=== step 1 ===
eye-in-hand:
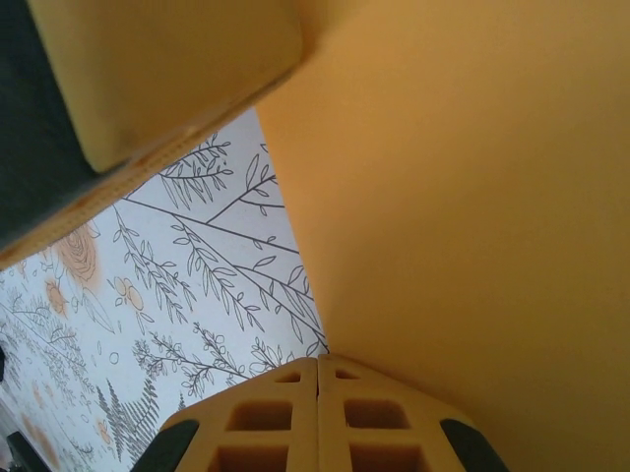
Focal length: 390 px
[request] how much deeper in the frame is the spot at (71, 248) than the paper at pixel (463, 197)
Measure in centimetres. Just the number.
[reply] 10.6
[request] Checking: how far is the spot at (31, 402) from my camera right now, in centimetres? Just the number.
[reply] 31.0
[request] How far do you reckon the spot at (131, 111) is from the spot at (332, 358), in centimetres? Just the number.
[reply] 6.8
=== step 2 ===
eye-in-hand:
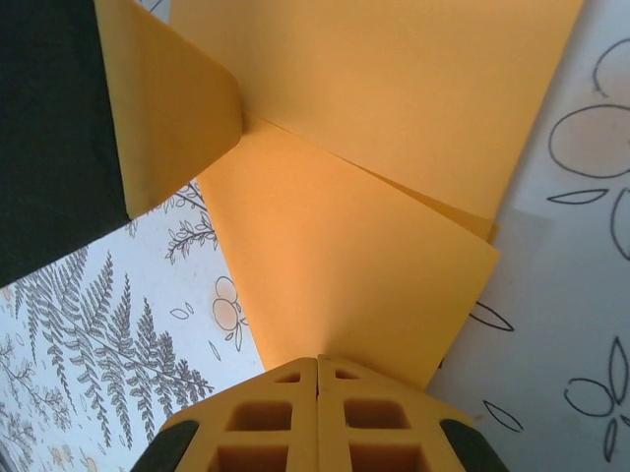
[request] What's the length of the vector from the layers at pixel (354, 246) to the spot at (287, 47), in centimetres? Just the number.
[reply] 4.6
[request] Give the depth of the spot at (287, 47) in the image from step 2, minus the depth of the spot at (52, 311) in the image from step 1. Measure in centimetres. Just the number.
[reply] -12.4
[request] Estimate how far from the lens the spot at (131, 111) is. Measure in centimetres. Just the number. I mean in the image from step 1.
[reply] 3.9
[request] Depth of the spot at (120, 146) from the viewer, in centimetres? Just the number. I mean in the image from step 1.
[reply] 3.9
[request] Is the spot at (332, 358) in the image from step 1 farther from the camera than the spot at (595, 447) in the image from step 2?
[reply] Yes
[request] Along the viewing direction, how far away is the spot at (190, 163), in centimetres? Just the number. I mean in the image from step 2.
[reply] 7.7
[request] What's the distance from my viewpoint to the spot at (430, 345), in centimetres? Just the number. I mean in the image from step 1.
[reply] 7.4
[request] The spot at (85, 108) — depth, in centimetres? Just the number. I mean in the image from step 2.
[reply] 5.9
